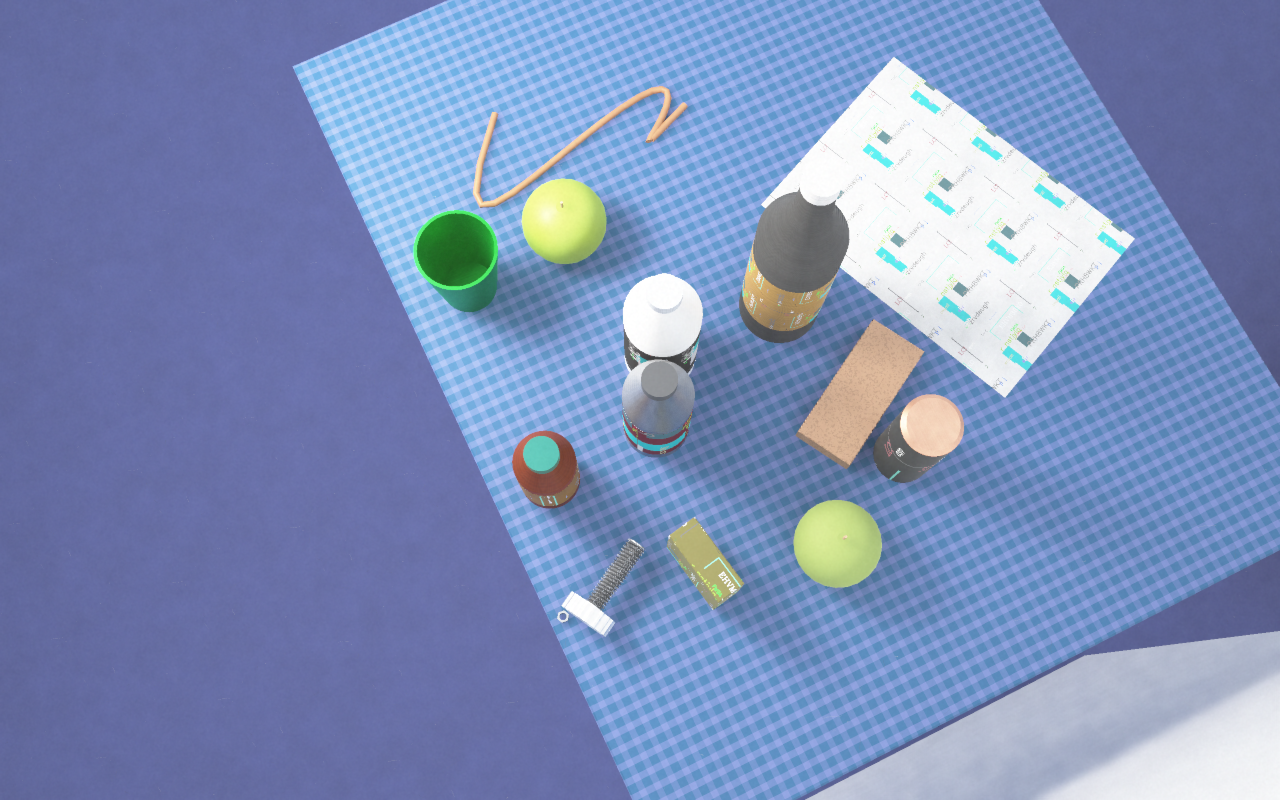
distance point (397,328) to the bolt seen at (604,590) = 4 ft
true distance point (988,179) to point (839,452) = 1 ft
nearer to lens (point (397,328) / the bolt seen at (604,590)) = the bolt seen at (604,590)
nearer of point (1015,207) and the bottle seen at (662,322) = the bottle seen at (662,322)
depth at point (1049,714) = 5 ft
